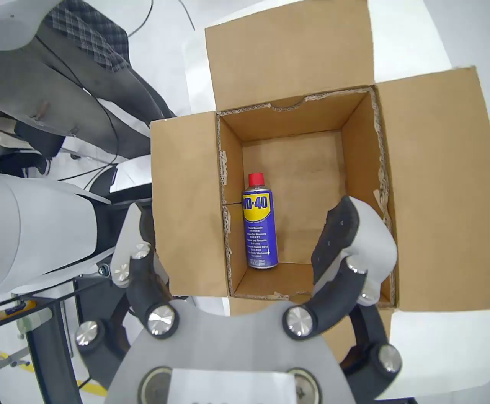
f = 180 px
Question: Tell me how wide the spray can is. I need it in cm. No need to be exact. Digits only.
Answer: 6

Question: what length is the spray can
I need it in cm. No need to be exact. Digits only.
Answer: 19

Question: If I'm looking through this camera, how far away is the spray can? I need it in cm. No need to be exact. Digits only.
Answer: 36

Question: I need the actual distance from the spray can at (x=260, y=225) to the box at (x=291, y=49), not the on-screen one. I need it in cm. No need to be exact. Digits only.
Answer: 30

